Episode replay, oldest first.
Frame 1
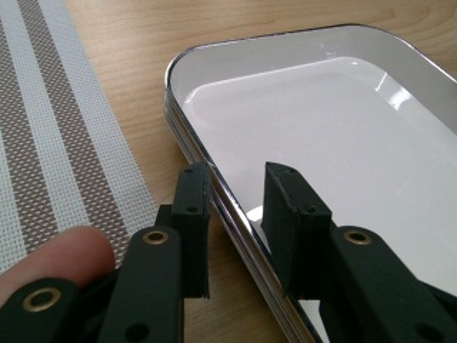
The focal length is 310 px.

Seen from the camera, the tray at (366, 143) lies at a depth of 6 inches.
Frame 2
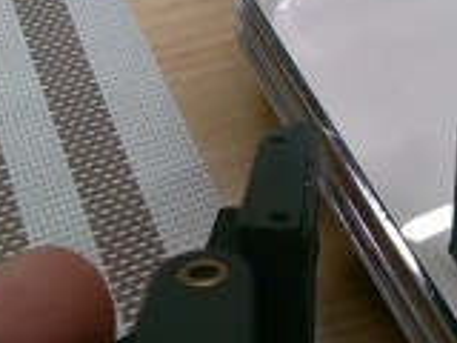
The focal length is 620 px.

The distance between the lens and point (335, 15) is 6 inches.
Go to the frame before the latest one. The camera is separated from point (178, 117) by 4 inches.
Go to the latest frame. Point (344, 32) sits 6 inches from the camera.
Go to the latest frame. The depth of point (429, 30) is 6 inches.
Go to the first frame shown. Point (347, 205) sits 5 inches from the camera.
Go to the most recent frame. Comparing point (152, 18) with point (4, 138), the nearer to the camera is point (4, 138).
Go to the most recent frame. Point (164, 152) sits 5 inches from the camera.
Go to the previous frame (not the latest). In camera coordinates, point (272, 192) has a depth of 4 inches.
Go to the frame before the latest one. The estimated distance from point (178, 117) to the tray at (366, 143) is 4 inches.
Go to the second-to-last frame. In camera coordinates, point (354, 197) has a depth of 5 inches.
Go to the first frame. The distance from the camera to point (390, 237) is 5 inches.
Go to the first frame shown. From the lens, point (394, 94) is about 7 inches away.
